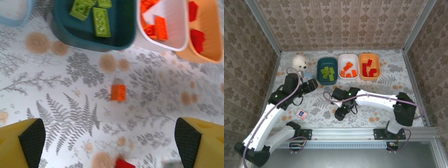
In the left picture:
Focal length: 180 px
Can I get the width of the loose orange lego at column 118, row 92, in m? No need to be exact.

0.03 metres.

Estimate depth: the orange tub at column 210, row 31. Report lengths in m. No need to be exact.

0.55 metres.

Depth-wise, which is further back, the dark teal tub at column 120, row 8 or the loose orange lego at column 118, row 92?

The dark teal tub.

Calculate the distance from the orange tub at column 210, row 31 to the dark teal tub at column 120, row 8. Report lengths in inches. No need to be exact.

13 inches.

